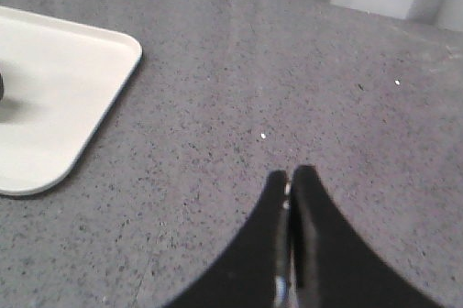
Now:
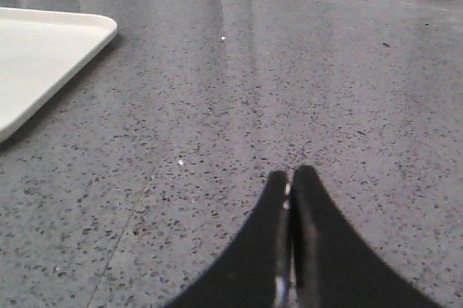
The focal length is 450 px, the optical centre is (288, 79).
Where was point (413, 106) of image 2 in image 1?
[363, 166]
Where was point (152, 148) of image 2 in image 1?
[165, 194]
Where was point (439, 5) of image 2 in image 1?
[421, 34]
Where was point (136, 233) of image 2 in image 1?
[153, 272]
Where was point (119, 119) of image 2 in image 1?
[142, 160]
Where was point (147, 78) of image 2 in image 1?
[163, 112]
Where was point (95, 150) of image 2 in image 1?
[125, 192]
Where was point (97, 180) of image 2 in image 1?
[127, 221]
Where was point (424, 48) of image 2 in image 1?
[391, 93]
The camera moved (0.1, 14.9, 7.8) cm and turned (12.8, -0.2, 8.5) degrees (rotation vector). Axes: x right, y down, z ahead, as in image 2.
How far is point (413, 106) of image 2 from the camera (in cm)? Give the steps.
Same point in image 1: (363, 166)
Lens distortion: small
With the camera's turn undone = (363, 166) rotated by (-12.8, 0.2, -8.5) degrees = (391, 263)
Disparity in y = 263 - 106 = 157 px
Pixels from centre = 263 - 79 = 184 px
Depth = (focal length * move down - pixels from centre * move ahead) / disparity = (450 * 14.9 - 184 * 7.8) / 157 = (6705 - 1435.2) / 157 = 5269.8 / 157 = 33.6 cm
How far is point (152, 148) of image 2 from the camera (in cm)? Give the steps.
Same point in image 1: (165, 194)
Lens distortion: small
With the camera's turn undone = (165, 194) rotated by (-12.8, 0.2, -8.5) degrees = (183, 328)
Disparity in y = 328 - 148 = 180 px
Pixels from centre = 328 - 79 = 249 px
Depth = (focal length * move down - pixels from centre * move ahead) / disparity = (450 * 14.9 - 249 * 7.8) / 180 = (6705 - 1942.2) / 180 = 4762.8 / 180 = 26.5 cm
